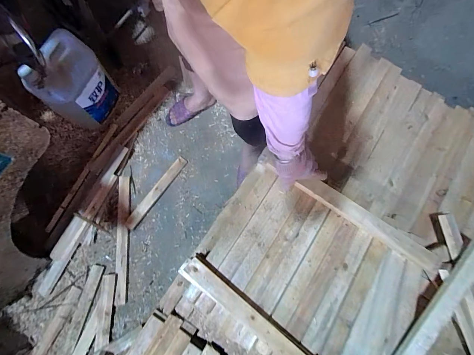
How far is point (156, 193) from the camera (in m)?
1.019
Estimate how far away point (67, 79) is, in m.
0.877
